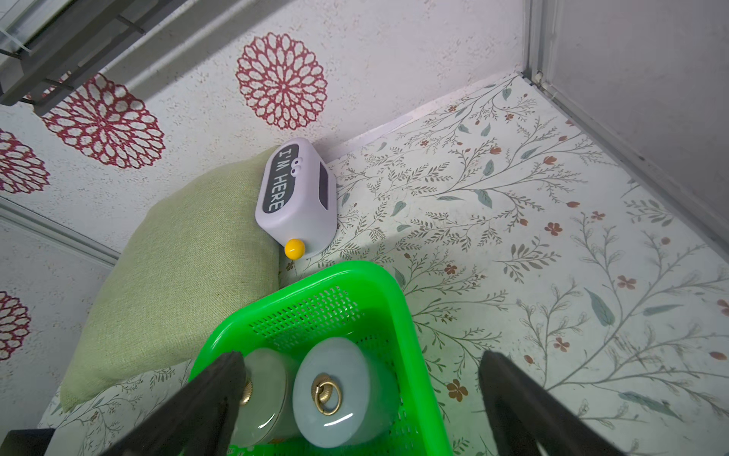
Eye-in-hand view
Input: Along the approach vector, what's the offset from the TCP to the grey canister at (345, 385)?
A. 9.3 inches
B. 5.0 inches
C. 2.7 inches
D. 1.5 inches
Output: C
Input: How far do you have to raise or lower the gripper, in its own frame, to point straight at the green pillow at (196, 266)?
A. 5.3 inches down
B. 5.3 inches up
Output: A
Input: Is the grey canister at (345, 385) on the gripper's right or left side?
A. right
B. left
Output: B
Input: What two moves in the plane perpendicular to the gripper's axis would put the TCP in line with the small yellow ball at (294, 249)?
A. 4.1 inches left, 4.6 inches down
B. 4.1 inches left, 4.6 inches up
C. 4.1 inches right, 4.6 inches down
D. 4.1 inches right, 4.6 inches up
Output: A
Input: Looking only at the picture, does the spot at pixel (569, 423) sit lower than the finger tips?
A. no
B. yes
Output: B
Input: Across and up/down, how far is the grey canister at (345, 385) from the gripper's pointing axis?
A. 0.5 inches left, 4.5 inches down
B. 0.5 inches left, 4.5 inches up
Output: A
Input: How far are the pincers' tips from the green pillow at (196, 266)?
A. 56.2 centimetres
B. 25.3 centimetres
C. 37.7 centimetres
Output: C
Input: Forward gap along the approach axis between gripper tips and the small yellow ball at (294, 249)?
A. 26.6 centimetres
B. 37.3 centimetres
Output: A
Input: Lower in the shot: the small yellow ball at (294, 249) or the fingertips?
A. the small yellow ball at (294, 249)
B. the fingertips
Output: B
